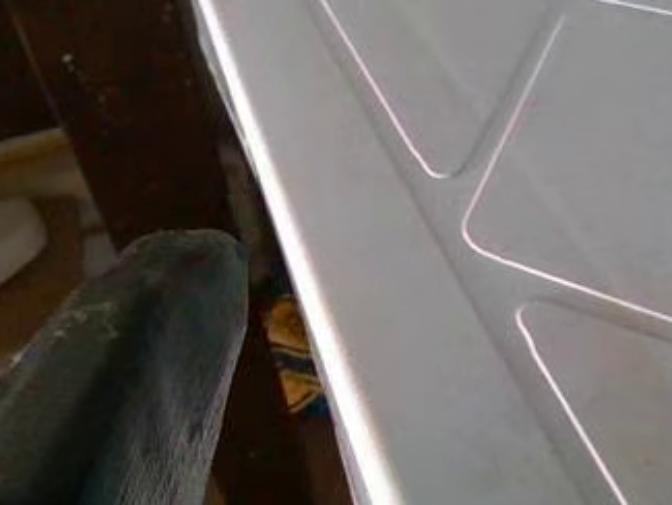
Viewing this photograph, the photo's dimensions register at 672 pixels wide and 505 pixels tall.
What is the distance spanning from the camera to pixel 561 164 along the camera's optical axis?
17.2 cm

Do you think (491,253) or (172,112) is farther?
(172,112)

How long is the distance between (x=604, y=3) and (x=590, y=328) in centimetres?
11.8

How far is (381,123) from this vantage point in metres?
0.191

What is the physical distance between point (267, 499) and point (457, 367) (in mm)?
526

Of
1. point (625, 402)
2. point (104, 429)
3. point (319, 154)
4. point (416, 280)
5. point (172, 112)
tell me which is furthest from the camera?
point (172, 112)

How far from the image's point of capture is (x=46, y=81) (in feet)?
1.116

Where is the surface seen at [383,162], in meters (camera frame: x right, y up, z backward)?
(0.010, 0.020, -0.181)

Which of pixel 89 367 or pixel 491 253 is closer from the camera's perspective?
pixel 89 367

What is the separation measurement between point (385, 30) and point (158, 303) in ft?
0.517

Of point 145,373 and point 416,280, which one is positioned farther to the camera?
point 416,280

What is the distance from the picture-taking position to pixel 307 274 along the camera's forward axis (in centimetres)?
16.3

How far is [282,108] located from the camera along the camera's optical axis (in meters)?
0.201

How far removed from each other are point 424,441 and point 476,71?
0.349ft

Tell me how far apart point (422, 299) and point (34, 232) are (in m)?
0.787

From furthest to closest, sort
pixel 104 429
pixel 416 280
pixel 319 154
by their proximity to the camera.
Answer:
pixel 319 154
pixel 416 280
pixel 104 429

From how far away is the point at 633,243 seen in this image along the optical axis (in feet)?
0.500

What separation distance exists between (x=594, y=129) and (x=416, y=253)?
5.4cm

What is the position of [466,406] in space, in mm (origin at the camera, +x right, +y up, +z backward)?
(21, -24, -132)

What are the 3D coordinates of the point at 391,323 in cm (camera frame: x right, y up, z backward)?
(1.0, -1.2, -14.7)

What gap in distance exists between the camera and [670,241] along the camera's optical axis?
15.2 centimetres

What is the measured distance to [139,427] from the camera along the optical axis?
0.236ft

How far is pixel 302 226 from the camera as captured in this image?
0.171 metres
